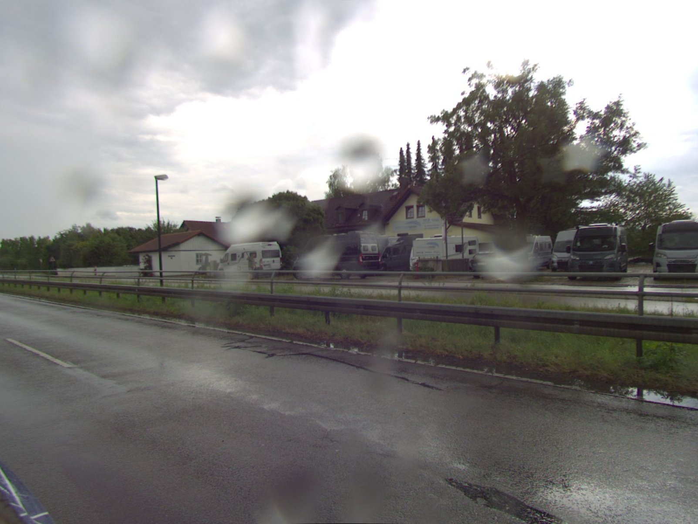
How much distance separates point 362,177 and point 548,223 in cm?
3455

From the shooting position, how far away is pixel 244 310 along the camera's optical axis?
1195 centimetres

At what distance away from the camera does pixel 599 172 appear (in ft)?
65.4

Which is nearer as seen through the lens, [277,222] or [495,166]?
[495,166]

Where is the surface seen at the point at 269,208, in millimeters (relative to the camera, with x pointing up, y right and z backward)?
(4293, -6498, -35580)

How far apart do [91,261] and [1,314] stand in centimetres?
4255

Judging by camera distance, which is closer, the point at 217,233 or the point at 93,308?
the point at 93,308

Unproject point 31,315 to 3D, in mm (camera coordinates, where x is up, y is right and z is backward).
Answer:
(-1688, -10208, -14005)

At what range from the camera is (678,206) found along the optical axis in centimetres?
5000

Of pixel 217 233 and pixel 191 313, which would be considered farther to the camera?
pixel 217 233

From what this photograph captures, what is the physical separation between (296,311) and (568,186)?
41.6 ft

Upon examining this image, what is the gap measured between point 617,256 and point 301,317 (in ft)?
50.5

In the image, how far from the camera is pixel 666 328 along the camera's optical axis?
5.43 metres

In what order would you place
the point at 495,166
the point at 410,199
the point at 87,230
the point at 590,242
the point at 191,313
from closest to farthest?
the point at 191,313
the point at 495,166
the point at 590,242
the point at 410,199
the point at 87,230

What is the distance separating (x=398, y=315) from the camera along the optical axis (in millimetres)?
8087

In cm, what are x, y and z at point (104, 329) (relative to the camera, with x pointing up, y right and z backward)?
(-161, -605, -1078)

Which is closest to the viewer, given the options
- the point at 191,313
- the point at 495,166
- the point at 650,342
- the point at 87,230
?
the point at 650,342

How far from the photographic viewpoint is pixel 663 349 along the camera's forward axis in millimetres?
6662

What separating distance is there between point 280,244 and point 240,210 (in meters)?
5.66

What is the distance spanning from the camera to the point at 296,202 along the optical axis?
37534 mm

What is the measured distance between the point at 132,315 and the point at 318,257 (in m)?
16.0

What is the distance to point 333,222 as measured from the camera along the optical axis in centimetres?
4548

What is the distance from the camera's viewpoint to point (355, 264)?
25786mm
